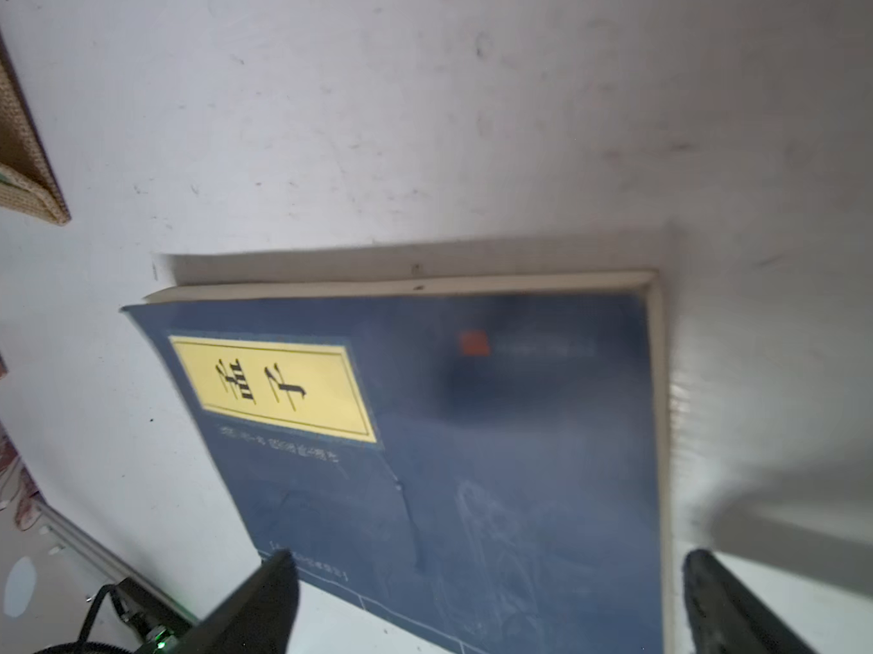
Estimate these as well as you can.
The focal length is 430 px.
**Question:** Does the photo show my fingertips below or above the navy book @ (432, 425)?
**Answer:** Below

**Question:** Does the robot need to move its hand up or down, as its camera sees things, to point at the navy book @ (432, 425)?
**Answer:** Up

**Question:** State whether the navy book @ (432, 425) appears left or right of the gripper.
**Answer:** Left

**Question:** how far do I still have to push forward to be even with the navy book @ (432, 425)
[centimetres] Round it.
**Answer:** 3 cm

